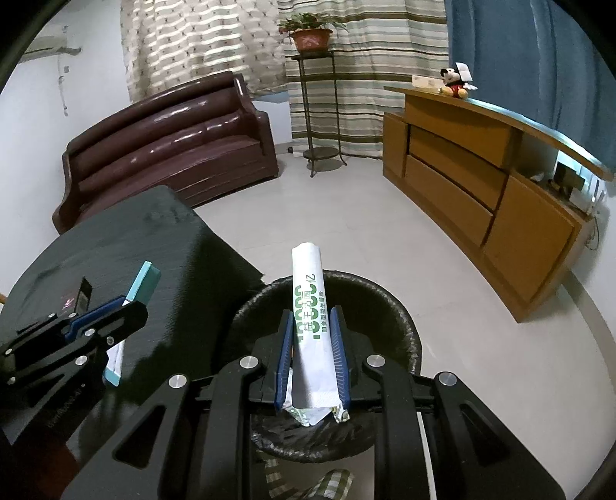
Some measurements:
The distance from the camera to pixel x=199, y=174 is 143 cm.
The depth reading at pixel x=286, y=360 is 8 cm.
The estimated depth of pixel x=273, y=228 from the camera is 127 cm.
